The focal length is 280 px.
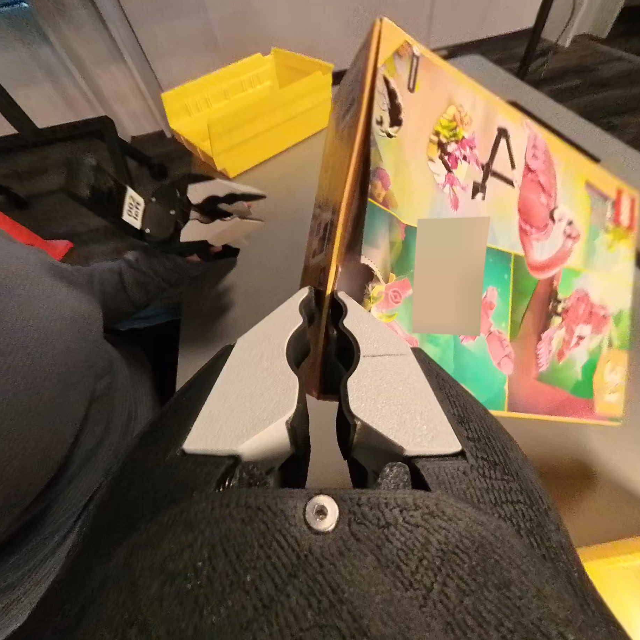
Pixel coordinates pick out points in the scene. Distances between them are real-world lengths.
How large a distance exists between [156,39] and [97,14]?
368mm

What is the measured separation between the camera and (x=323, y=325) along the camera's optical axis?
0.134m

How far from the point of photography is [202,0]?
6.547 feet

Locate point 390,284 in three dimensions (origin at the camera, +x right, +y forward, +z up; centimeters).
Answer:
(3.6, 14.3, 1.8)

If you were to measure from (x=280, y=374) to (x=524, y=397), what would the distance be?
0.179 meters

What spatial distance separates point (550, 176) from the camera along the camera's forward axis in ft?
0.611

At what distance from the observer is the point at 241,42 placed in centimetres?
220.9

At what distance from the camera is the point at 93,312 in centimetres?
32.5

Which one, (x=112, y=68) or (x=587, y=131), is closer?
(x=587, y=131)

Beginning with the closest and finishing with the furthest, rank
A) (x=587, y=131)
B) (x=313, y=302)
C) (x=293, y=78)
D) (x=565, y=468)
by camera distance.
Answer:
(x=313, y=302) → (x=565, y=468) → (x=587, y=131) → (x=293, y=78)

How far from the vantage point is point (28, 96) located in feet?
7.119

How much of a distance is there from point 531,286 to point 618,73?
10.707ft

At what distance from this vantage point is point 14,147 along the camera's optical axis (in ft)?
4.422

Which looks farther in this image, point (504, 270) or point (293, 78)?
point (293, 78)

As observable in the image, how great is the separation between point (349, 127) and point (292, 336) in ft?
0.382

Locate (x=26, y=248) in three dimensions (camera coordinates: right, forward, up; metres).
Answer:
(-0.304, 0.299, 0.074)

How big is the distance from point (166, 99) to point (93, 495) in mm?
681

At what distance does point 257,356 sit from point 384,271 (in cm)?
8.0

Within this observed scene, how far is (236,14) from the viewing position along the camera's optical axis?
2085 mm

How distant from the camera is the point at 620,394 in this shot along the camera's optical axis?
0.223 m

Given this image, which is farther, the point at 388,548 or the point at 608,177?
the point at 608,177

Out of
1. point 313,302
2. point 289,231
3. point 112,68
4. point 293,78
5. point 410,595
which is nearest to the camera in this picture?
point 410,595

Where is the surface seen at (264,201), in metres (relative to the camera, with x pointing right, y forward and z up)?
(-0.099, 0.507, 0.212)
